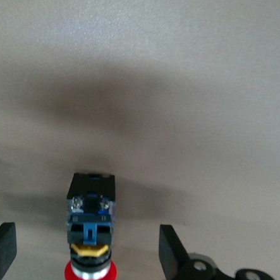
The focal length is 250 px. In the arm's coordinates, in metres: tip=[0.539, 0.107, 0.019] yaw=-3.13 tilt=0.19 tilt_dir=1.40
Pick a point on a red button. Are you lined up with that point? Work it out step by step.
Red button: at (90, 242)
Going straight down, the gripper lands at: (89, 230)
Gap right in the picture ≈ 0.001 m
Gap up in the picture ≈ 0.000 m
Picture right, in the arm's axes = (cos(yaw), sin(yaw)) = (cos(-3.13), sin(-3.13)) = (-1.000, -0.012)
Picture up, in the arm's axes = (-sin(yaw), cos(yaw)) = (0.012, -1.000)
Move = gap right × picture right + gap up × picture up = 0.001 × (-1.000, -0.012) + 0.000 × (0.012, -1.000) = (-0.001, 0.000) m
New position = tip + move = (0.539, 0.107) + (-0.001, 0.000) = (0.538, 0.107) m
Length of the move = √((-0.001)² + 0.000²) = 0.001 m
Lined up (within 0.02 m)? 0.001 < 0.02, so yes
